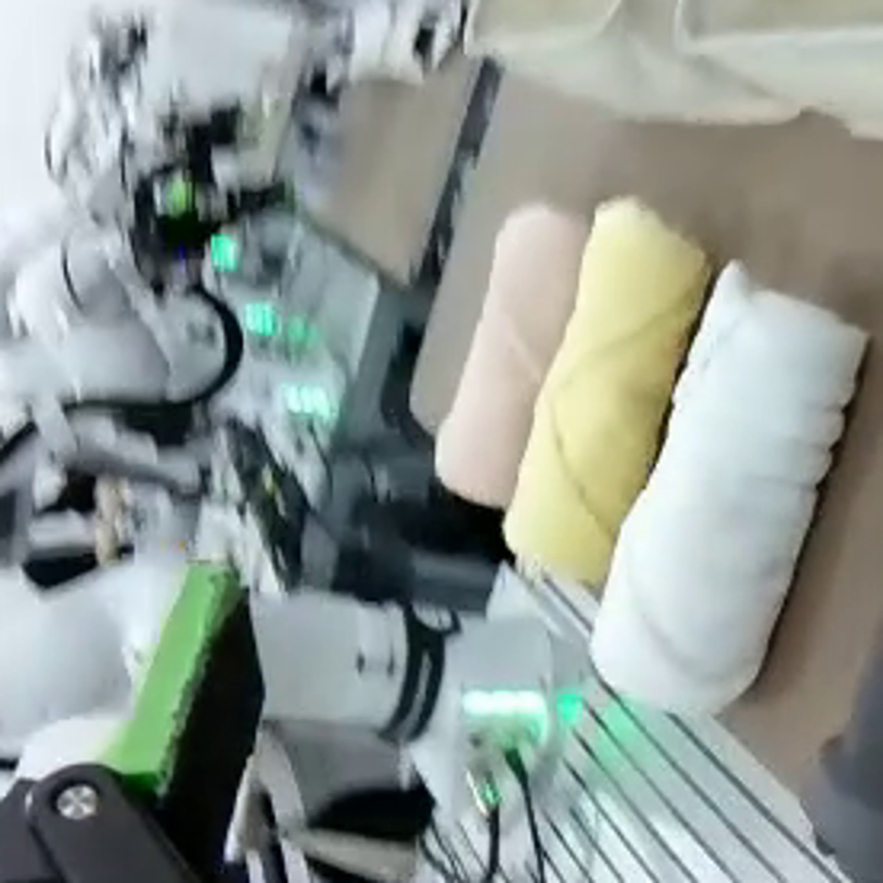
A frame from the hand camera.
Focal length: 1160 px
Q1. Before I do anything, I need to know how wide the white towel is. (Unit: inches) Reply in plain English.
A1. It measures about 3.1 inches.

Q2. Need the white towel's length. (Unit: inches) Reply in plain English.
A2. Around 8.2 inches long.

